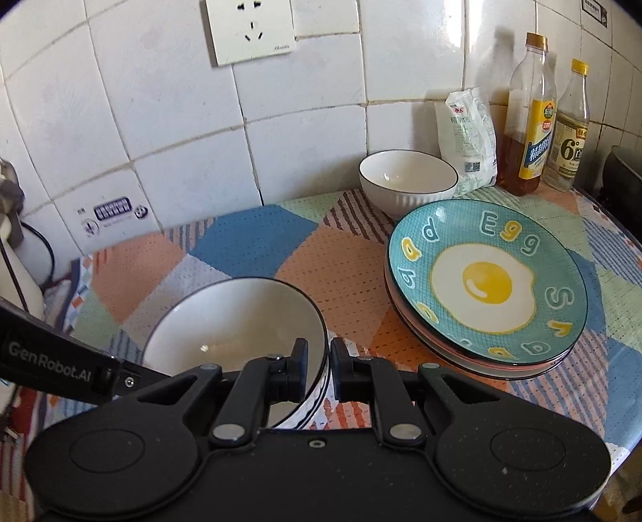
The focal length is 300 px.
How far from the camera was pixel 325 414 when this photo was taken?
0.686ft

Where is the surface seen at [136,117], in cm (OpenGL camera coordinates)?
(-21.4, 19.0, -27.0)

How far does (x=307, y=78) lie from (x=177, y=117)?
0.521ft

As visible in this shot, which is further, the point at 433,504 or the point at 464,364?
the point at 464,364

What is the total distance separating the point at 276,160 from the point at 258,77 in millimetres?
113

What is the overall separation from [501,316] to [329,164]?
282mm

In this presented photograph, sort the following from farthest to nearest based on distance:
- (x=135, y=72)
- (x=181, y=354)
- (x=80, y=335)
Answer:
(x=80, y=335) > (x=135, y=72) > (x=181, y=354)

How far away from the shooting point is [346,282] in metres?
0.30

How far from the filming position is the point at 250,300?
19.0cm

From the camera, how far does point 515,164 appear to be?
1.182 ft

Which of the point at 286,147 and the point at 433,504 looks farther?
the point at 286,147

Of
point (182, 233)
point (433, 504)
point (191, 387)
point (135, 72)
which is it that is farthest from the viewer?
point (182, 233)

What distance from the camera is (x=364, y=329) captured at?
10.17 inches

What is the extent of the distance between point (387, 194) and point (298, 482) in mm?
299

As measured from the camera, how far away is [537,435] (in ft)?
0.15

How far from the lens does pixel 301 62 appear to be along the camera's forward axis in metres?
0.28

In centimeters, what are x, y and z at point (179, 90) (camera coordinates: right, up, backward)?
(-15.5, 21.3, -26.5)

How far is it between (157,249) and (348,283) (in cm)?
25.5

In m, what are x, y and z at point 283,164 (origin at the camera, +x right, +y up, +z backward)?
(-0.042, 0.146, -0.368)

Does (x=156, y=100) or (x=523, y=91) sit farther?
(x=523, y=91)

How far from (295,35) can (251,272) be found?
0.28 meters

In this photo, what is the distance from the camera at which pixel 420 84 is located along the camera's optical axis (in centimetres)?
31.6

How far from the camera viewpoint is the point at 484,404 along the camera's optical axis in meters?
0.06
